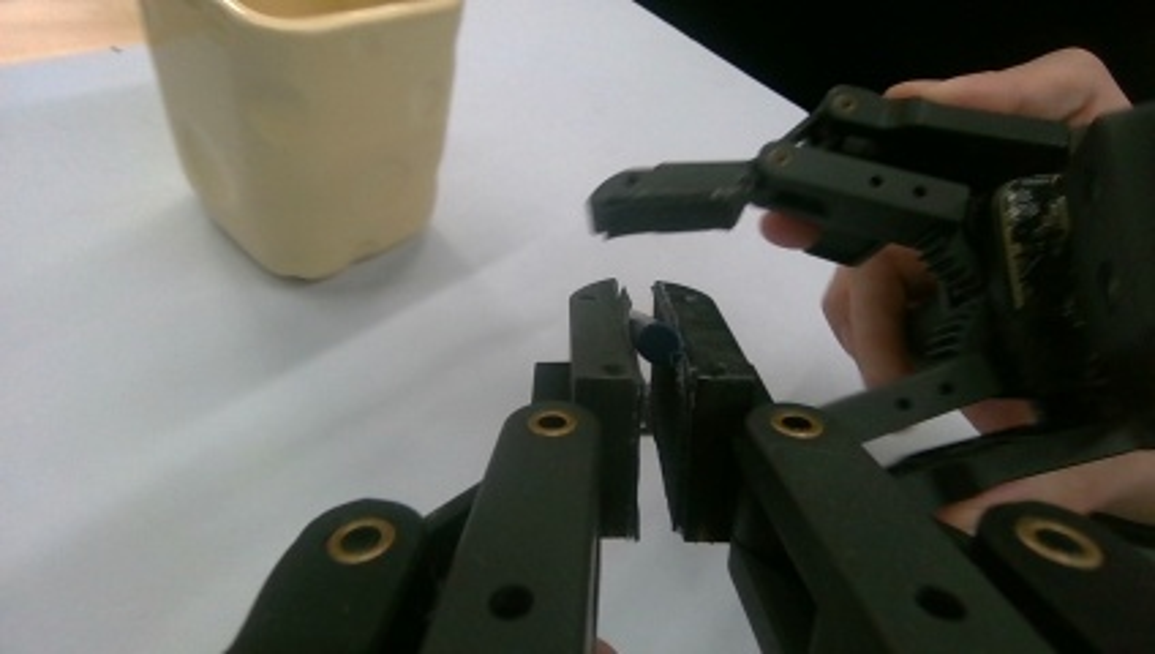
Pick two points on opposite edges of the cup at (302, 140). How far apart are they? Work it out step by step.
True size ~ 9.8 cm
Edges: (175, 140), (442, 140)
Size in pixels = 442 - 175 = 267 px
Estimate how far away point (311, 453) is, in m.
0.203
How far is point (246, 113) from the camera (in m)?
0.181
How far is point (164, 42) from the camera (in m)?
0.191
